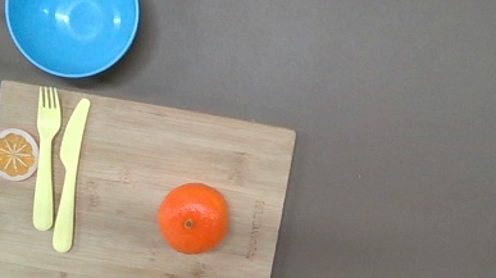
More than 6 inches wide: is that true of the orange at (191, 215)? no
What is the distance between the camera and the orange at (191, 215)? Use inches. A rough figure will do. 20 inches
How much distance lies between the orange at (191, 215) and the cutting board at (144, 150), point to point? Use inches. A rough figure will do. 4 inches
Depth to the cutting board at (144, 150), please. Use inches. A rough figure will do. 22 inches
